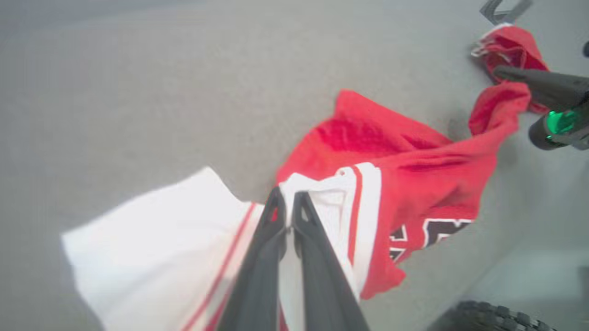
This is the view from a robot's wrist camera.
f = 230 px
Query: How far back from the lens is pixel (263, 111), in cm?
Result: 22.7
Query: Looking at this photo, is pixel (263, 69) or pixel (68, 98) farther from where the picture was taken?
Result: pixel (263, 69)
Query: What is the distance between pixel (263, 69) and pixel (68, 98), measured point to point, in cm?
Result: 17.7
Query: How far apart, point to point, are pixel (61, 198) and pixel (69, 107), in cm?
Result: 7.7
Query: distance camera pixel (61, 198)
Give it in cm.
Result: 14.7
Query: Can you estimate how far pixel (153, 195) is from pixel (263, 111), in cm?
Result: 12.5
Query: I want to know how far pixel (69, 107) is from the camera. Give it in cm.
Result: 17.1
